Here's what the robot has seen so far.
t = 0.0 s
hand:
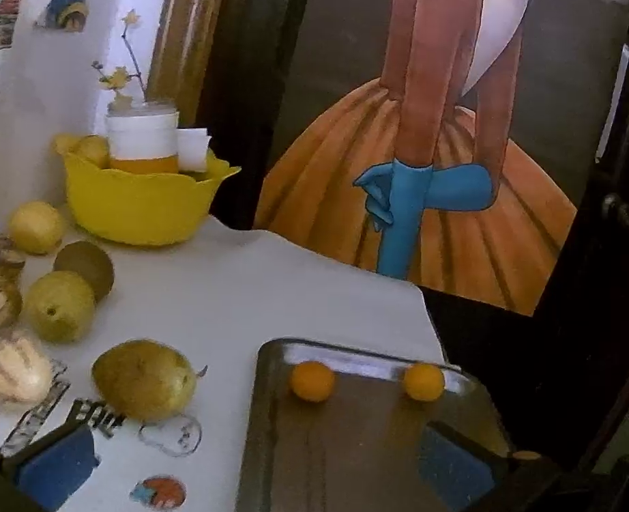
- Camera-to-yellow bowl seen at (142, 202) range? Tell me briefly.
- Close to 50.7 cm.
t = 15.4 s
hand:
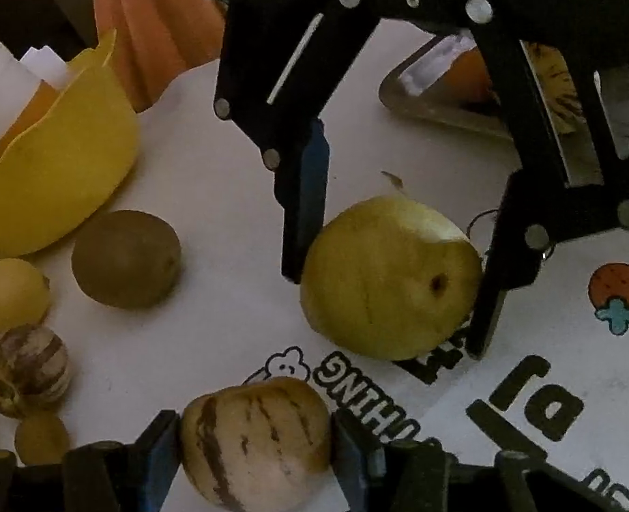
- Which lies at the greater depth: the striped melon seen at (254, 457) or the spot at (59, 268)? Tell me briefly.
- I'd go with the spot at (59, 268).
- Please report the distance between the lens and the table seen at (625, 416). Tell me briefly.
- Close to 12.8 cm.
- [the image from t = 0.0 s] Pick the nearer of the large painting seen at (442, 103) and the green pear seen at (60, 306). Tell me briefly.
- Going with the green pear.
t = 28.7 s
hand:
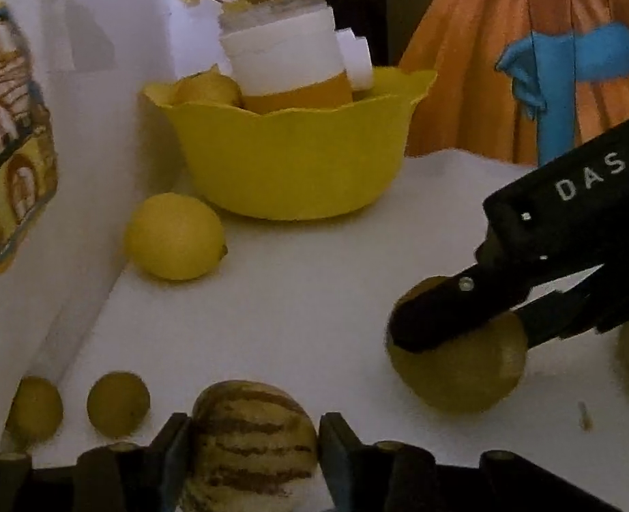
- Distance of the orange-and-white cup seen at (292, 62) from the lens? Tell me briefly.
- Estimated at 33.0 cm.
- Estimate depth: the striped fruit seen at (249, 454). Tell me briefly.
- Roughly 13.1 cm.
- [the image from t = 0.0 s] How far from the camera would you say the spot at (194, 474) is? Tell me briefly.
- 27.4 cm or so.
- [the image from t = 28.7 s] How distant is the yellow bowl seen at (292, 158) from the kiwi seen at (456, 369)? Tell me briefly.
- Around 18.7 cm.
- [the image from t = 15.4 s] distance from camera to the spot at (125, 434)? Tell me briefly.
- 20.5 cm.
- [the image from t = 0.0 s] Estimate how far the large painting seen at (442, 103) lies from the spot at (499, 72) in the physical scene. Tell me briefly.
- Estimated: 12.8 cm.
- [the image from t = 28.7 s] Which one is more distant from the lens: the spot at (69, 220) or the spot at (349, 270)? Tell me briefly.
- The spot at (349, 270) is further away.
